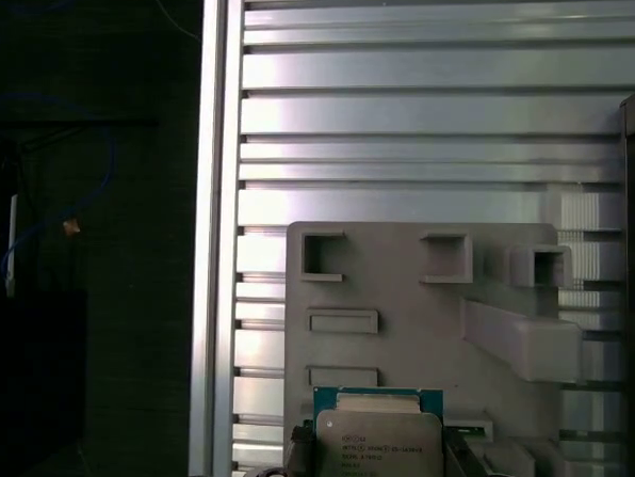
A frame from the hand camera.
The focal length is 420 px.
the surface at x=335, y=60 distance from lens (centimetres)	36
the grey plastic fixture at x=420, y=304 distance to camera (centimetres)	34
additional distance the surface at x=349, y=123 beyond the cpu at x=377, y=445 (centimetres)	24
greater camera distance (the surface at x=90, y=311, the surface at x=389, y=300)	surface at x=90, y=311
farthest of the surface at x=300, y=199 and the surface at x=314, y=464	surface at x=300, y=199
the surface at x=205, y=279 depth estimate (centimetres)	36
